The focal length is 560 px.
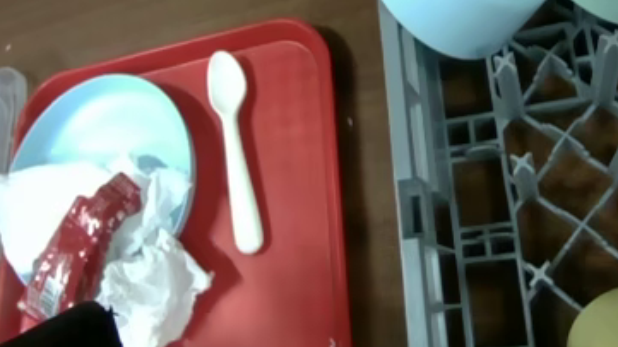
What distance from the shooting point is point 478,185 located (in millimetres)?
352

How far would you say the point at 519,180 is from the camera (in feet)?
0.931

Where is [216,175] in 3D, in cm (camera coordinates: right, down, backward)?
(-6.9, 0.0, -43.6)

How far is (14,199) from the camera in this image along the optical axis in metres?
0.472

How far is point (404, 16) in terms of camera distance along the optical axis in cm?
28.8

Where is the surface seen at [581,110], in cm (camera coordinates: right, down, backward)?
(17.2, -3.9, -33.1)

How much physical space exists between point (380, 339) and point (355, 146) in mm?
131

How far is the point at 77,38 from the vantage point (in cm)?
53.5

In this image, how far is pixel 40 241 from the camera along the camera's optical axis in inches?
17.62

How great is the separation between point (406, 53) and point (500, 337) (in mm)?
177

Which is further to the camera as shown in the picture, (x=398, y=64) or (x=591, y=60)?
(x=591, y=60)

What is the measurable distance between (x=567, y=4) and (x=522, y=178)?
142 millimetres

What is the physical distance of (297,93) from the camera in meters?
0.421

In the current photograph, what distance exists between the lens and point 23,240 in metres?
0.459

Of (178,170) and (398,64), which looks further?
(178,170)

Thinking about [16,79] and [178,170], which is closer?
[178,170]

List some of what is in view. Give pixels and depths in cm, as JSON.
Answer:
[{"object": "pale-blue plate", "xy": [106, 122], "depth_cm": 48.5}]

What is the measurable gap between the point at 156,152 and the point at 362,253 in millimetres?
187
